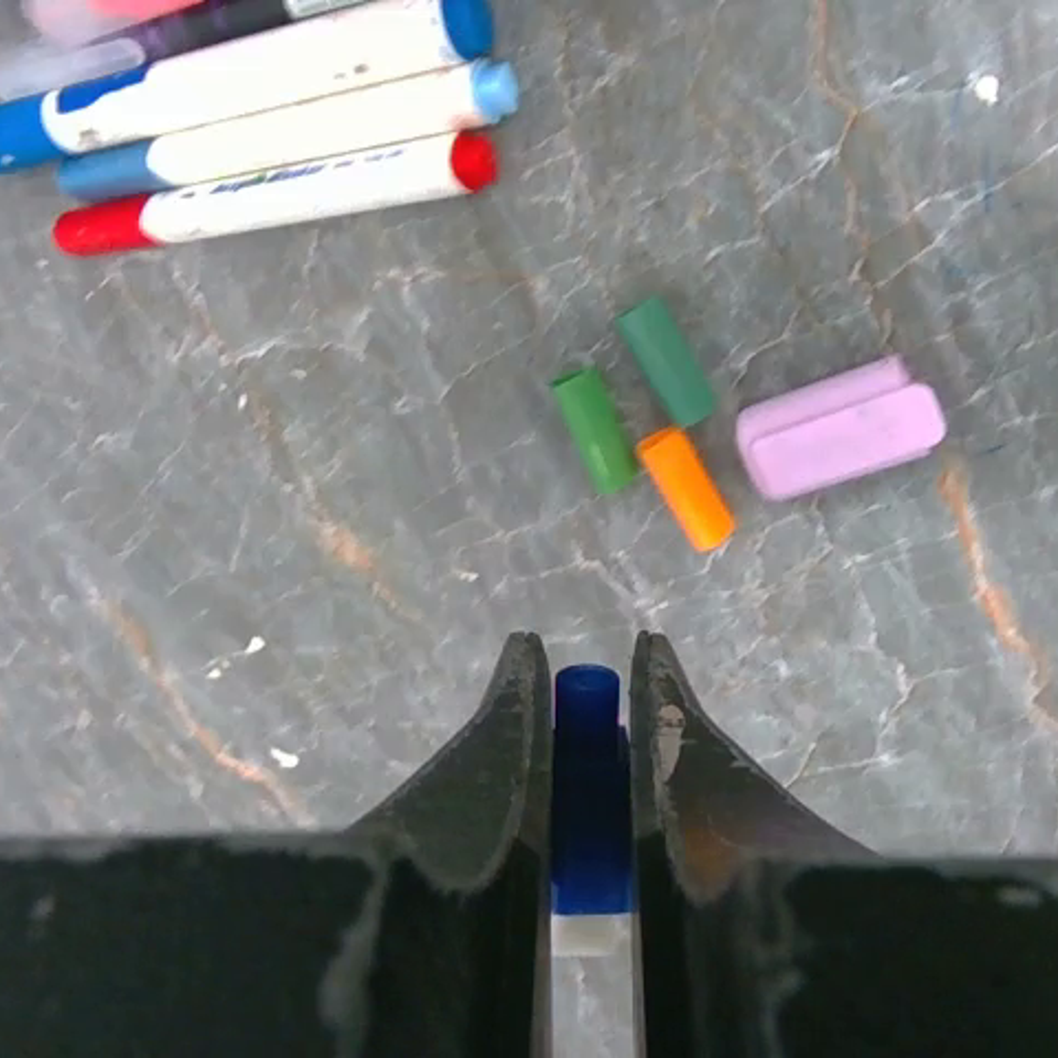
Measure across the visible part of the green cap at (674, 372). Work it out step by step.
Real span ≈ 3.0 cm
Edges: (636, 308), (702, 418)
Apparent span = √((702 - 636)² + (418 - 308)²) = 128 px
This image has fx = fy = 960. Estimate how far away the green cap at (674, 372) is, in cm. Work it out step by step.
Depth = focal length × real span / apparent span = 960 × 3.0 / 128 = 22.5 cm
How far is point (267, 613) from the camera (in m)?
0.300
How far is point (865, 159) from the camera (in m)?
0.196
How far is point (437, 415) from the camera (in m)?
0.251
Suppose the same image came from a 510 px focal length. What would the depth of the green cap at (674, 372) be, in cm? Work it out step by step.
Depth = focal length × real span / apparent span = 510 × 3.0 / 128 = 12.0 cm
